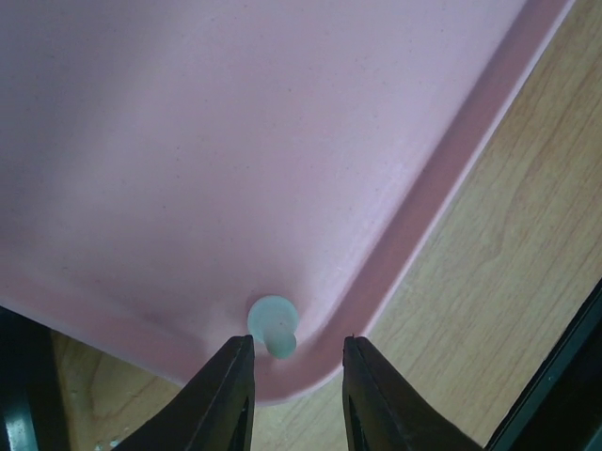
Tell me how far into the scene pixel 255,332 sits, measured from the camera. Use a full sentence. The estimated depth of pixel 255,332 from the camera is 0.114 meters.
Check whether the distance from the camera to pixel 52,267 is below 0.2 meters. Yep.
How far off is pixel 399,93 from whoever took this picture? Use a full sentence. Pixel 399,93 sits 0.116 meters from the camera.
